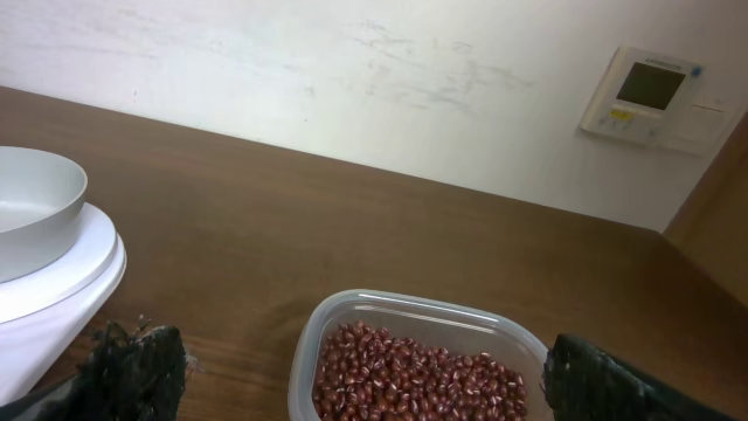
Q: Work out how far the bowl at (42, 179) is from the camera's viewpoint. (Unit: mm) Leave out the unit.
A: 291
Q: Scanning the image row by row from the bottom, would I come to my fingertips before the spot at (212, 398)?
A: no
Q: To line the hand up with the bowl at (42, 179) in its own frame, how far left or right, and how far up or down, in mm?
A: left 255 / down 28
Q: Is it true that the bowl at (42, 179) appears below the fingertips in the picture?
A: no
